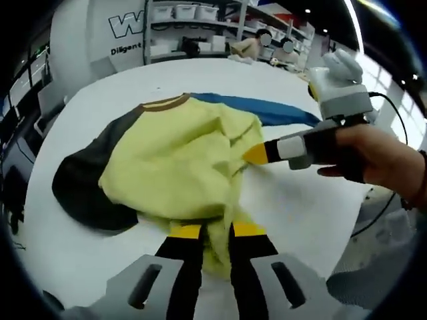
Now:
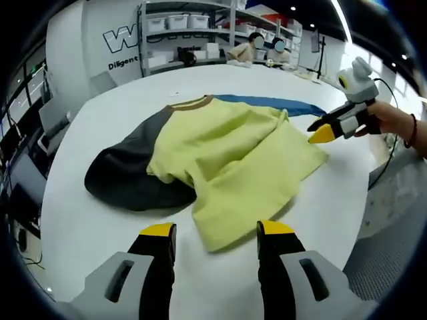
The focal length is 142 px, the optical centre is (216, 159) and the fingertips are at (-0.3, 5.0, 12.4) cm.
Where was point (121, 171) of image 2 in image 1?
[77, 181]
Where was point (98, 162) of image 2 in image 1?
[61, 170]
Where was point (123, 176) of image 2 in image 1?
[80, 187]
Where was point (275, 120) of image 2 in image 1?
[242, 130]
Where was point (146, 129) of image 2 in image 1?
[112, 132]
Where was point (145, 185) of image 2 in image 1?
[97, 200]
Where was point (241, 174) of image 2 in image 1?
[183, 199]
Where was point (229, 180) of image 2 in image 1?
[171, 206]
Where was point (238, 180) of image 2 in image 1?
[179, 206]
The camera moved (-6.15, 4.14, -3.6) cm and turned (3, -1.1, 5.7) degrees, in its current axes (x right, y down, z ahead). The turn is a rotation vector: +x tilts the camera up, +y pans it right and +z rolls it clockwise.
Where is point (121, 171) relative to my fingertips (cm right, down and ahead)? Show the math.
Match in image 1: (77, 181)
Lens distortion: too large to triangulate
Depth ≈ 16.7 cm
Right of the camera ≈ -13.5 cm
Down from the camera ≈ 1.6 cm
Offset = (right, down, depth) - fingertips = (-13.5, 1.6, 16.7) - (-0.3, 5.0, 12.4) = (-13.2, -3.4, 4.3) cm
Between the fingers? no
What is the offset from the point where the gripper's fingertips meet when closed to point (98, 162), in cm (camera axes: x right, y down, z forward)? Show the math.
Match in image 1: (61, 170)
Lens distortion: too large to triangulate
Depth ≈ 15.4 cm
Right of the camera ≈ -17.4 cm
Down from the camera ≈ 0.4 cm
Offset = (right, down, depth) - fingertips = (-17.4, 0.4, 15.4) - (-0.3, 5.0, 12.4) = (-17.1, -4.6, 3.0) cm
Between the fingers? no
